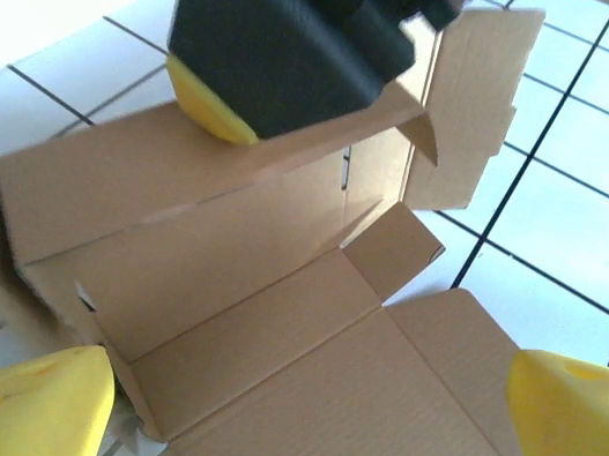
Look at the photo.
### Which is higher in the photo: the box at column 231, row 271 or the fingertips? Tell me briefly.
The box at column 231, row 271 is higher in the photo.

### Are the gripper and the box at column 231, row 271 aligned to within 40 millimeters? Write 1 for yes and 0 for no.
0

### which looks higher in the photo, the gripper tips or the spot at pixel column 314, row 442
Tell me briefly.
The gripper tips are higher in the photo.

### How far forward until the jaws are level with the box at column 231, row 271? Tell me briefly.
Something like 141 millimeters.

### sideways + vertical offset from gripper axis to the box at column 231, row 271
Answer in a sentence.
Move 42 millimeters left and 72 millimeters down.

